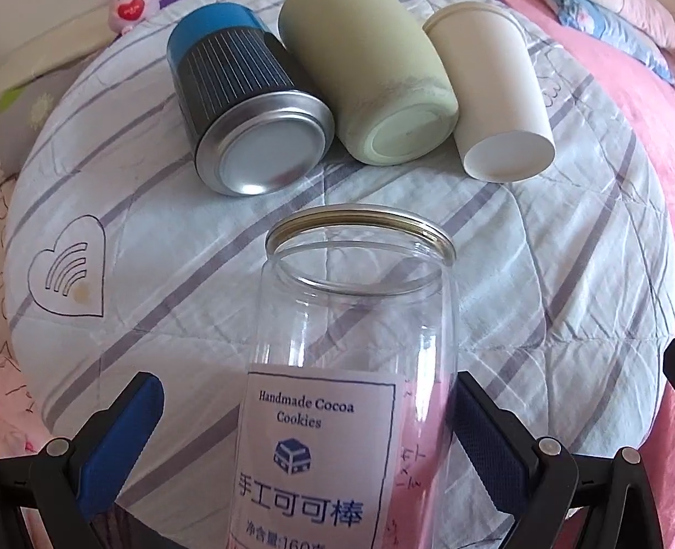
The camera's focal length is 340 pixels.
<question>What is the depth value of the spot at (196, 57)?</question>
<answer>12.8 centimetres from the camera.</answer>
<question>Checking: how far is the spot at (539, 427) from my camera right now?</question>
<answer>It's about 12.7 centimetres away.</answer>
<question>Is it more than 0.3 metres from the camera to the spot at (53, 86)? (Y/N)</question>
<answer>Y</answer>
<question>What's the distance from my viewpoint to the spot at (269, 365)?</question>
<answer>It's 8.4 centimetres away.</answer>
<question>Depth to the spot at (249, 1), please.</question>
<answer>Looks like 24.7 centimetres.</answer>
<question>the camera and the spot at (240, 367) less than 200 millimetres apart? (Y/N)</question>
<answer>Y</answer>
